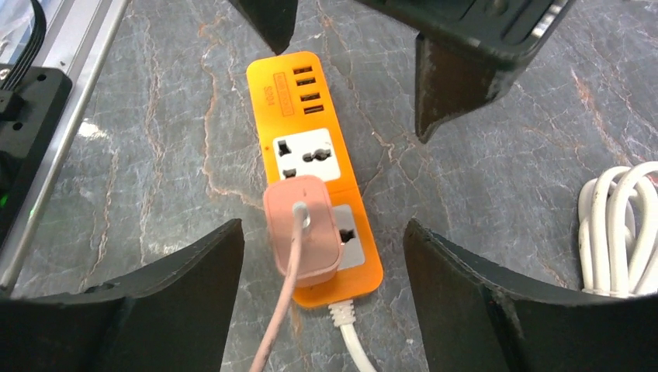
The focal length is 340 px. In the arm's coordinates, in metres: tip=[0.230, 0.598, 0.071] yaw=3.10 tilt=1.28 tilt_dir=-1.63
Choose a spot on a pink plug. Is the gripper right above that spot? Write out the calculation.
Pink plug: pixel (301, 228)
Spot straight below the gripper: (323, 224)
Gap right in the image ≈ -0.010 m
Gap up in the image ≈ -0.006 m
Image right, in the arm's axes = (cos(yaw), sin(yaw)) = (cos(3.10), sin(3.10)) = (-0.999, 0.042)
Image up, in the arm's axes = (-sin(yaw), cos(yaw)) = (-0.042, -0.999)
Move = gap right × image right + gap up × image up = -0.010 × (-0.999, 0.042) + (-0.006) × (-0.042, -0.999) = (0.010, 0.006) m
Goal = tip + move = (0.230, 0.598) + (0.010, 0.006) = (0.240, 0.604) m
Distance to move = √(0.010² + 0.006²) = 0.012 m
Lined up (within 0.02 m)? 0.012 < 0.02, so yes
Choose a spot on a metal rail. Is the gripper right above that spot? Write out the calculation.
Metal rail: pixel (70, 116)
Spot straight below the gripper: (323, 224)
Gap right in the image ≈ -0.176 m
Gap up in the image ≈ 0.094 m
Image right, in the arm's axes = (cos(yaw), sin(yaw)) = (cos(3.10), sin(3.10)) = (-0.999, 0.042)
Image up, in the arm's axes = (-sin(yaw), cos(yaw)) = (-0.042, -0.999)
Move = gap right × image right + gap up × image up = -0.176 × (-0.999, 0.042) + 0.094 × (-0.042, -0.999) = (0.172, -0.101) m
Goal = tip + move = (0.230, 0.598) + (0.172, -0.101) = (0.402, 0.497) m
Distance to move = √(0.172² + (-0.101)²) = 0.199 m
Lined up (within 0.02 m)? 0.199 ≥ 0.02, so no
